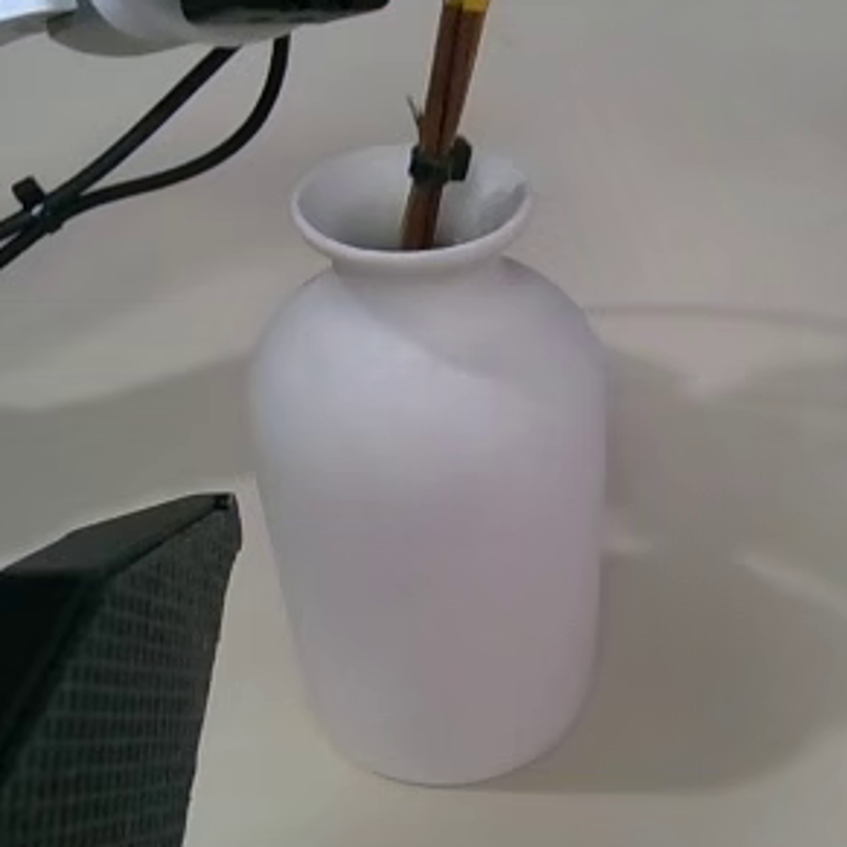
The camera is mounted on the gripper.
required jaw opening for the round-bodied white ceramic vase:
2.7 inches
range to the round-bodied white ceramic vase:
8.2 inches
